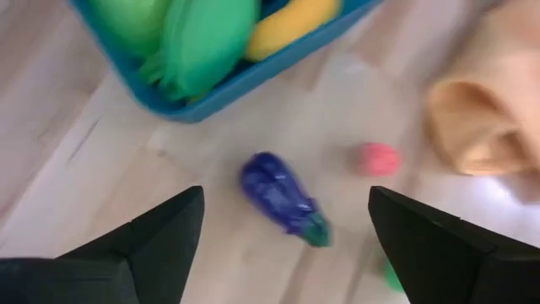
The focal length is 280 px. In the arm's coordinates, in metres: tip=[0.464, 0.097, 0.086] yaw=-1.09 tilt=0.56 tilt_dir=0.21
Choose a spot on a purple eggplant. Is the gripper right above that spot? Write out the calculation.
Purple eggplant: pixel (280, 198)
Where the gripper would land: (269, 198)
Error right in the image ≈ 0.007 m
Error up in the image ≈ 0.000 m
Image right, in the arm's axes = (cos(yaw), sin(yaw)) = (cos(-1.09), sin(-1.09)) = (0.462, -0.887)
Image up, in the arm's axes = (-sin(yaw), cos(yaw)) = (0.887, 0.462)
Move = error right × image right + error up × image up = 0.007 × (0.462, -0.887) + 0.000 × (0.887, 0.462) = (0.003, -0.006) m
Target = tip + move = (0.464, 0.097) + (0.003, -0.006) = (0.467, 0.091) m
Distance to move = √(0.003² + (-0.006)²) = 0.007 m
Lined up (within 0.02 m)? 0.007 < 0.02, so yes
